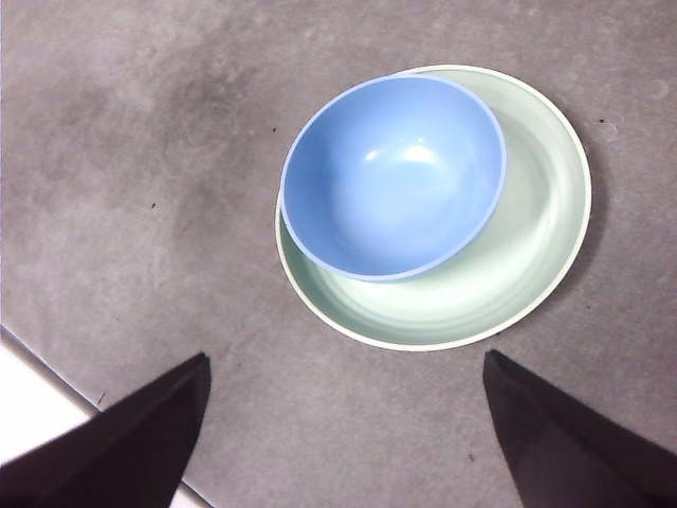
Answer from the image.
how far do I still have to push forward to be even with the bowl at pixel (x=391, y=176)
9.3in

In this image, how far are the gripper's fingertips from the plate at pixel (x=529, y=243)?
8.1in

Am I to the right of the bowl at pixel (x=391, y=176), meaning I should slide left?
no

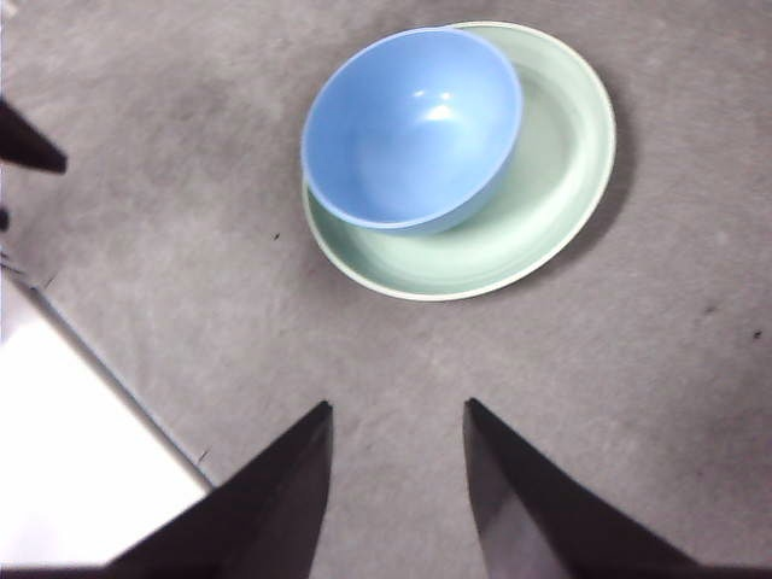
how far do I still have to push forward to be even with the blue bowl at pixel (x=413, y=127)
11.4in

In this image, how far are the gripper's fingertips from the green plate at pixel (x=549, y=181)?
9.9in

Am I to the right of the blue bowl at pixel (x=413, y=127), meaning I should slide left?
no

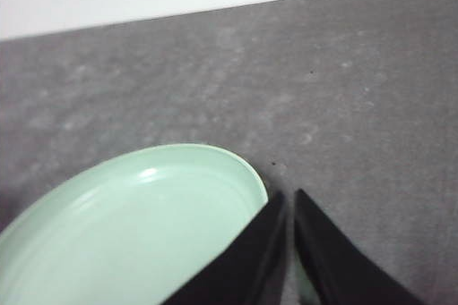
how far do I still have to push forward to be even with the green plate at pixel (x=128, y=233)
5.5in

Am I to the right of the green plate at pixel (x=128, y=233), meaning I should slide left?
yes

